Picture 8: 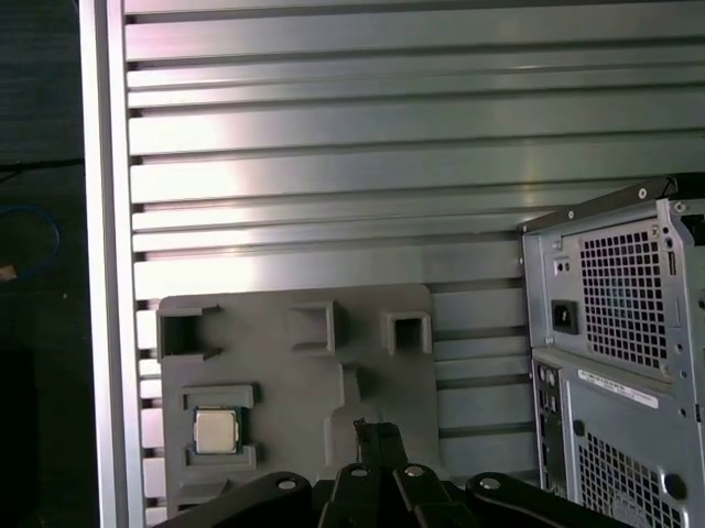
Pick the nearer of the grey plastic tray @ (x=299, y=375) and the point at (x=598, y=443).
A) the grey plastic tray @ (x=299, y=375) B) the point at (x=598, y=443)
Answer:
B)
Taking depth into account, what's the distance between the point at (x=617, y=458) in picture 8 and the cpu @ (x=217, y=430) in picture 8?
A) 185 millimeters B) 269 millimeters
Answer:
B)
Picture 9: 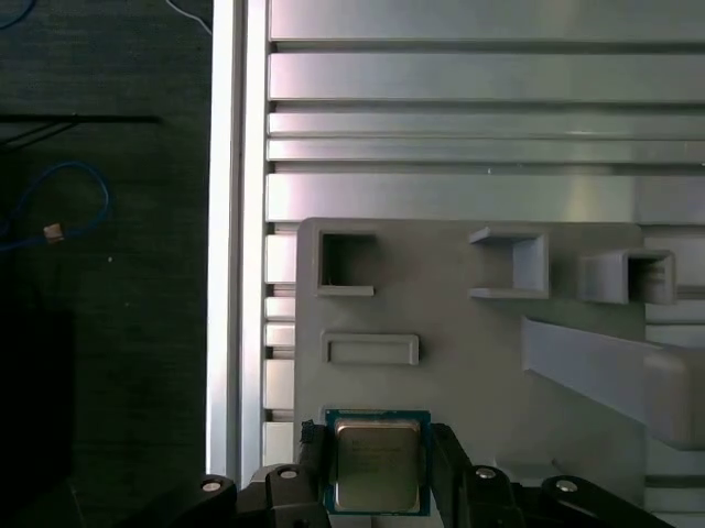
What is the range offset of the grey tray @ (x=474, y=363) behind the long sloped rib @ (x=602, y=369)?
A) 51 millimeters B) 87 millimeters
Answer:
B)
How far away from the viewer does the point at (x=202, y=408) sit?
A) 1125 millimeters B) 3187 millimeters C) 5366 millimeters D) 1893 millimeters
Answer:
A)
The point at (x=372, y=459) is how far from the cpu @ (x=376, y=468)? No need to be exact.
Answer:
3 millimeters
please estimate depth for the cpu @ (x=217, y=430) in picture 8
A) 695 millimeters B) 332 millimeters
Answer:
B)
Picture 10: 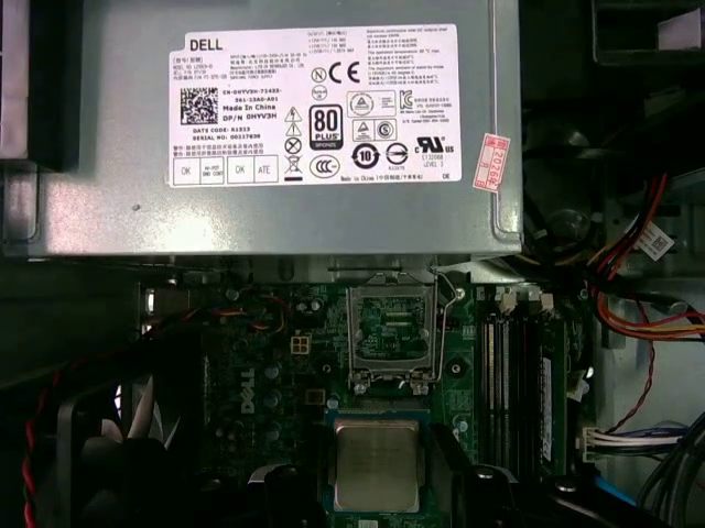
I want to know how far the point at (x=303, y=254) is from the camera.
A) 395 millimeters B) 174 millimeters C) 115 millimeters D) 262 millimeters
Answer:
C)
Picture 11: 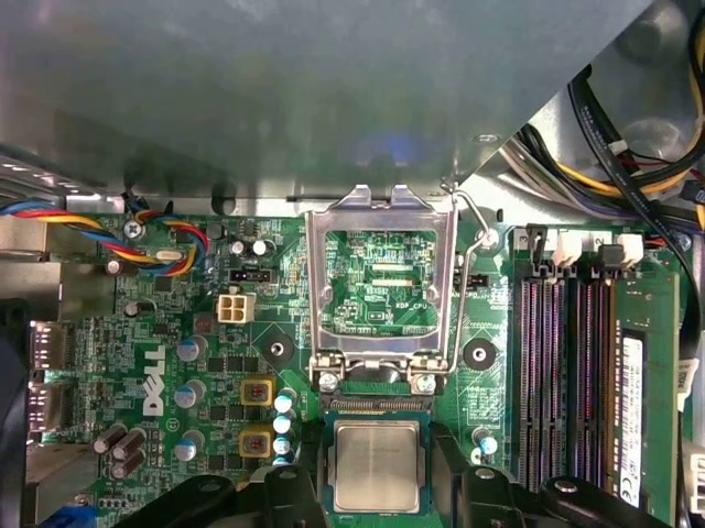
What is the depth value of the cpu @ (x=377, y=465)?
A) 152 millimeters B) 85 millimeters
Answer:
A)
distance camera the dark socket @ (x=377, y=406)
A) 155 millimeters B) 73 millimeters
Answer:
A)
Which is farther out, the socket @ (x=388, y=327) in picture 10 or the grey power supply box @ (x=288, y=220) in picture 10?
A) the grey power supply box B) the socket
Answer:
B)
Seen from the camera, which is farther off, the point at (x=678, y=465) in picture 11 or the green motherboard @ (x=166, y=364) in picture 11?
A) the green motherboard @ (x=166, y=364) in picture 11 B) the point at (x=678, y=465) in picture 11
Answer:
A)
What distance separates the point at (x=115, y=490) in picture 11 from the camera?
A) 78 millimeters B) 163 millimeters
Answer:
B)
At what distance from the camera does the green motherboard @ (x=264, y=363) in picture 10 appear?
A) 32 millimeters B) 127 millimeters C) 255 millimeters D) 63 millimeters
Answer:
C)
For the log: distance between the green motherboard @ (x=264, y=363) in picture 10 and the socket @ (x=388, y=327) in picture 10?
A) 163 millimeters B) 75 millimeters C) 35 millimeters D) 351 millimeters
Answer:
B)
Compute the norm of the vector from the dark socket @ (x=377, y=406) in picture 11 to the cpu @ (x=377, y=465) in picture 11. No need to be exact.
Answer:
20 millimeters
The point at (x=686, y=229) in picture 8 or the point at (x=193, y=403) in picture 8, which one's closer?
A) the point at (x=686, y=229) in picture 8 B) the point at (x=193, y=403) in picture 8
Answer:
A)
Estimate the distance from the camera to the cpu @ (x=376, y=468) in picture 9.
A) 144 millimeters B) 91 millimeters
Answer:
A)
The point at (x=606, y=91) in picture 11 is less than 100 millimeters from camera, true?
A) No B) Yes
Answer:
A)
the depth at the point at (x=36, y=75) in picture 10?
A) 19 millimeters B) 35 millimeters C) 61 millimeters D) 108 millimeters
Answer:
D)
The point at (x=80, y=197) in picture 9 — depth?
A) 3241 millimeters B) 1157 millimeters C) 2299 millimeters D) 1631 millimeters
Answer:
B)
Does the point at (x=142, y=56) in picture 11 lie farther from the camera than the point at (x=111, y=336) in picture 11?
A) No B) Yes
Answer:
A)
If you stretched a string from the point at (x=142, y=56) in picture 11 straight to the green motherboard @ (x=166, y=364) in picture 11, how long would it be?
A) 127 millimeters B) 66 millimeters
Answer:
A)
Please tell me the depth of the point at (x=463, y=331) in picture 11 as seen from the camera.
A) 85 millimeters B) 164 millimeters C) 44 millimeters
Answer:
B)
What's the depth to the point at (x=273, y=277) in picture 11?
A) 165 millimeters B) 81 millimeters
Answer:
A)
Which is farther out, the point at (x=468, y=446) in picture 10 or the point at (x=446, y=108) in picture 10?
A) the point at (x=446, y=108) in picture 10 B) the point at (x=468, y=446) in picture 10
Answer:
B)
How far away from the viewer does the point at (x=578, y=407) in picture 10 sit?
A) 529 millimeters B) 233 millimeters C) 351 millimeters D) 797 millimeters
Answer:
B)
